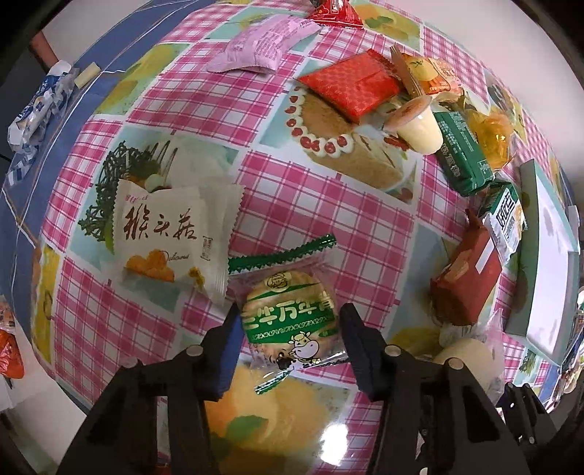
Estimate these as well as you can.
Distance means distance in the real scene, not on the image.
The distance from the point at (322, 382) to the point at (407, 326) is 6.8 centimetres.
The distance from the point at (275, 66) to the point at (158, 311) is 18.9 centimetres.
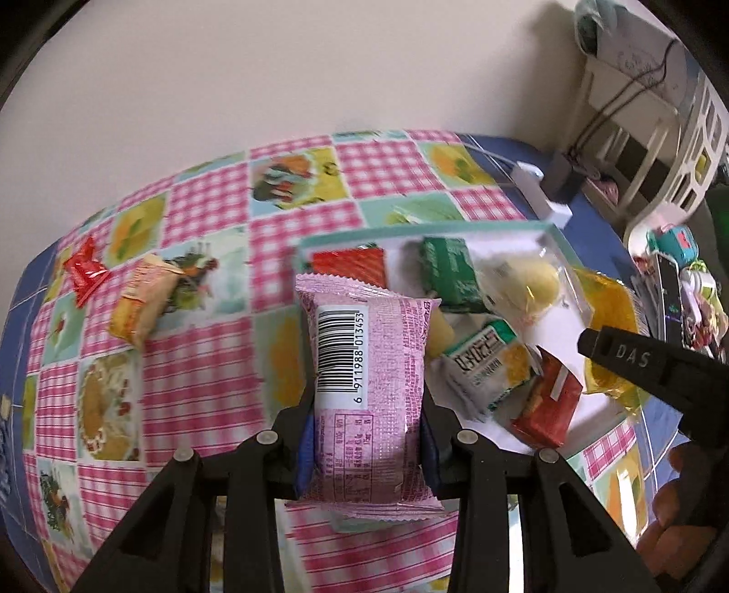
The distance from the point at (341, 411) to the point at (423, 116) is 48.8 centimetres.
The distance from the point at (584, 458) to the point at (251, 389) is 30.0 centimetres.
